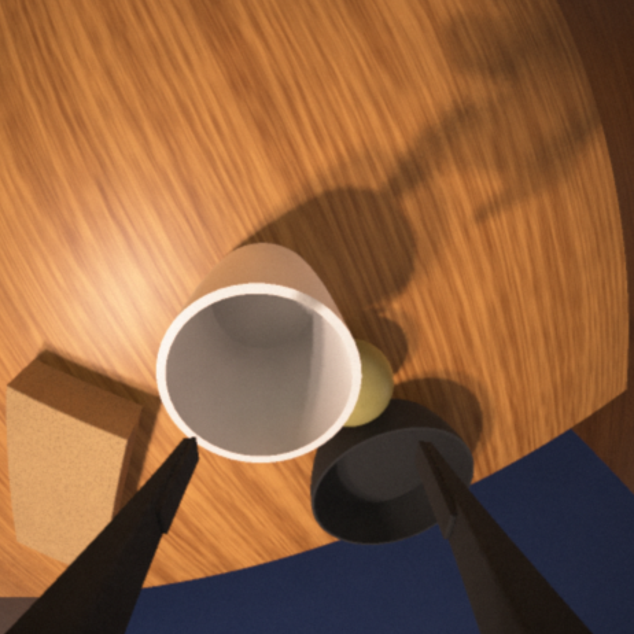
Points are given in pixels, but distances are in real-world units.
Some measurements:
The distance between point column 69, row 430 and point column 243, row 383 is 158 mm.
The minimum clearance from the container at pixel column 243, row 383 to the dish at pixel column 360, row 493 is 72 mm.
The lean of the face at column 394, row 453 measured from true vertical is 90 deg.
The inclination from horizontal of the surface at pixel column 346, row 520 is 82 deg.
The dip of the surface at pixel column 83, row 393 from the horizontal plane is 90 deg.
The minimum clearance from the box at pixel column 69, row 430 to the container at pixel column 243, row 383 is 100 mm.
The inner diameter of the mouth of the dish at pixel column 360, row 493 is 144 mm.
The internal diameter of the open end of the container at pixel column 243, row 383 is 89 mm.
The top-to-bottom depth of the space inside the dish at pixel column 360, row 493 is 50 mm.
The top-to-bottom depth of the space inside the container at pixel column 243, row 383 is 125 mm.
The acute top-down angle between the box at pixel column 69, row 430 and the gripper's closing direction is 66 deg.
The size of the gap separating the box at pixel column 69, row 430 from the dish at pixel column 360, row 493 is 155 mm.
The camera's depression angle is 68 deg.
